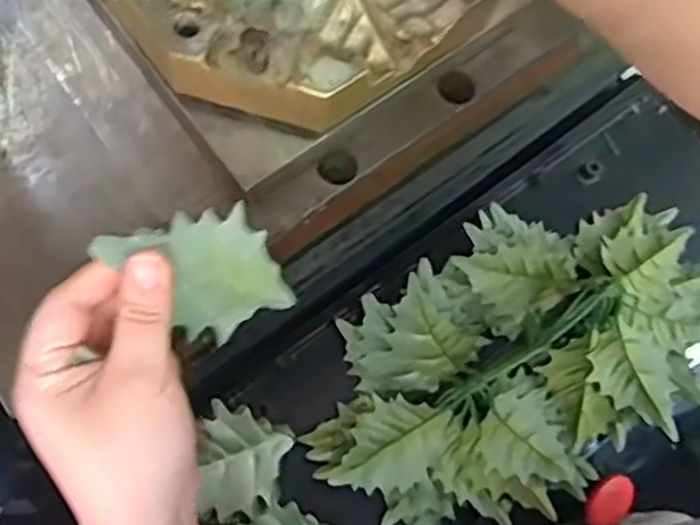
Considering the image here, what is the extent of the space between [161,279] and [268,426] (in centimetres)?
14.0

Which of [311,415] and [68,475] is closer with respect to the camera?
[68,475]

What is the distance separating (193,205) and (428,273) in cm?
18.7

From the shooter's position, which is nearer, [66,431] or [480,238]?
[66,431]

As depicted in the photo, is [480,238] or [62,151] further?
[480,238]

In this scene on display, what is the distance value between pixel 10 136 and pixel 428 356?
0.928 feet

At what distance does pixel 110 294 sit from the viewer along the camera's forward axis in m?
0.30

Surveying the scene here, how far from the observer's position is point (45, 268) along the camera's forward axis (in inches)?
14.56

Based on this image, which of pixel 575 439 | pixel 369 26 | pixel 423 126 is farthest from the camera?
pixel 575 439

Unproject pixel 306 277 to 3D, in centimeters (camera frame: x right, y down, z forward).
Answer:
(-2.7, 0.9, 44.9)

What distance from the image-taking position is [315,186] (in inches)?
15.69

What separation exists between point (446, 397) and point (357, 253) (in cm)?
10.3

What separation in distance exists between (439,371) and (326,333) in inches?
3.28

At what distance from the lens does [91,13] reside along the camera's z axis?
0.42 metres

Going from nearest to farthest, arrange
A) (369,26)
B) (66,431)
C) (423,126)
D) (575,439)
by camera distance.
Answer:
1. (66,431)
2. (369,26)
3. (423,126)
4. (575,439)

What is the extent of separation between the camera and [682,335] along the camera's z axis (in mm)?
511

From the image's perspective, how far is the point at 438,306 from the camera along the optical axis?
50.8 centimetres

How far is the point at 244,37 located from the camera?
0.33 m

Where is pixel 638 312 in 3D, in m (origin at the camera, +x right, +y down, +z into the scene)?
(0.190, 0.033, 0.511)

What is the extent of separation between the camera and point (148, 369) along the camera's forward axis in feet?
0.92

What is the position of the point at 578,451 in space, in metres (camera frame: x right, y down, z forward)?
(0.143, 0.120, 0.480)

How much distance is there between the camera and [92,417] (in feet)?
0.90

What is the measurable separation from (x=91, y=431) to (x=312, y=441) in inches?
8.76
